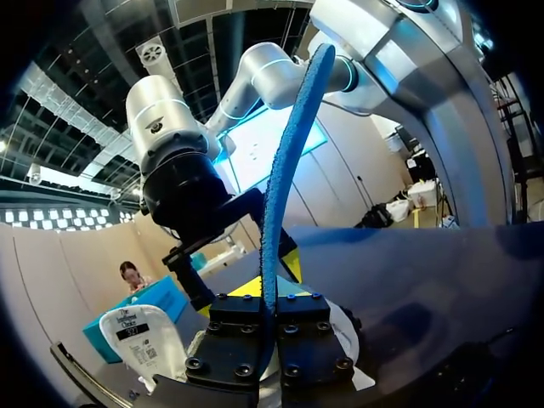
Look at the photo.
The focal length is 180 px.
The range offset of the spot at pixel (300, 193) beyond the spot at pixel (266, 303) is 2.16 meters.
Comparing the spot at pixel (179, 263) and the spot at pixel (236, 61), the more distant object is the spot at pixel (236, 61).
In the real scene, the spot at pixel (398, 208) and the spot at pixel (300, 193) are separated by 1.28 meters, point to point.
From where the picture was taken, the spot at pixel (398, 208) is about 1.80 meters away.
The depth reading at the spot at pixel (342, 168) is 2.26 meters.
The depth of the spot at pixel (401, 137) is 1.74 meters.
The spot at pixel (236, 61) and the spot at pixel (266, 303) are 5.37 meters apart.
